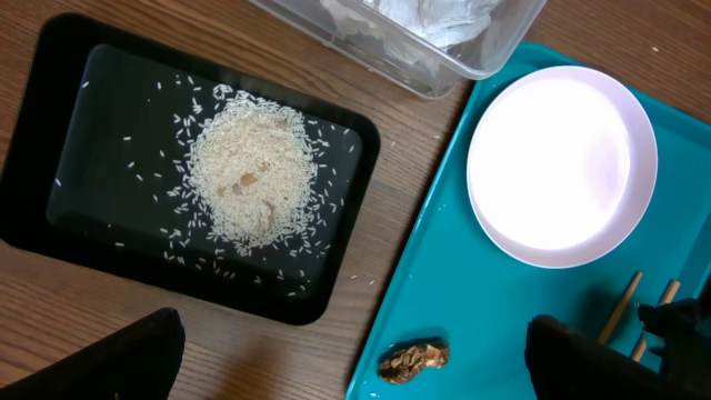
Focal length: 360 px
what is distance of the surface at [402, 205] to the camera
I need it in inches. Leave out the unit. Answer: 13.6
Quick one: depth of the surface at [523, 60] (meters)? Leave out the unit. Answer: 0.334
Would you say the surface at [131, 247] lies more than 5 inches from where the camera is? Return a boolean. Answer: true
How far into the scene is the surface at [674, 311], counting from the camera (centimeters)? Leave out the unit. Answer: 30.1
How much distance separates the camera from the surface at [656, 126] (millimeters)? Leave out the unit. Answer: 355
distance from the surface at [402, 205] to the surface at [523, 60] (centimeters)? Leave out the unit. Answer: 17.5
